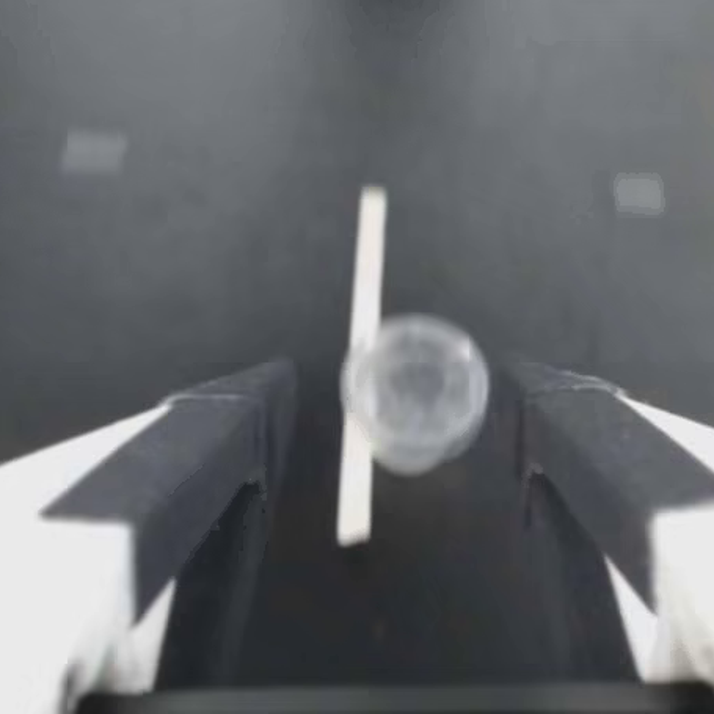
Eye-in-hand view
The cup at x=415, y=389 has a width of 4 cm.
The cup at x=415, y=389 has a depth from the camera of 31 cm.
